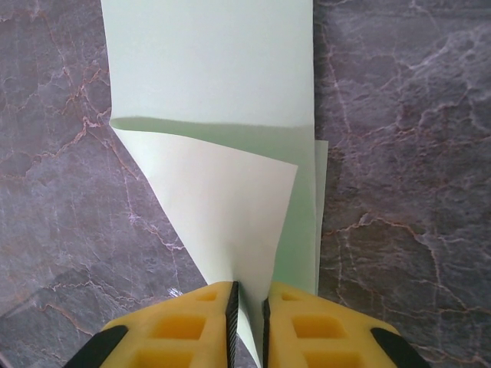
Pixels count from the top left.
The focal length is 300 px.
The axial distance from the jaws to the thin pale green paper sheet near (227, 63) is 4 cm.
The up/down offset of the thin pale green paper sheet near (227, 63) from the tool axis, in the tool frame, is 6 cm up.
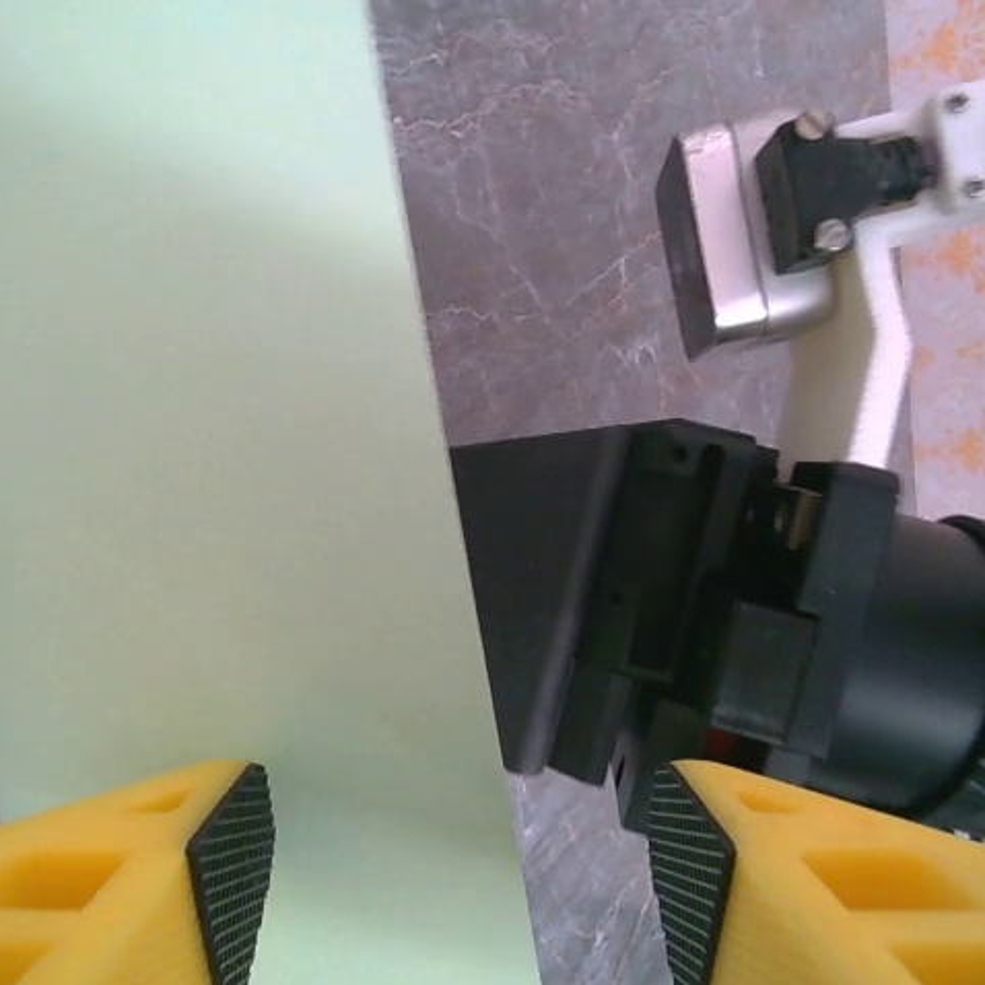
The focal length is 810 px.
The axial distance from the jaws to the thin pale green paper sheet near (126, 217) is 2 cm.
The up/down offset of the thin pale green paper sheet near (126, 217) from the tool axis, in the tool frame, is 6 cm up.
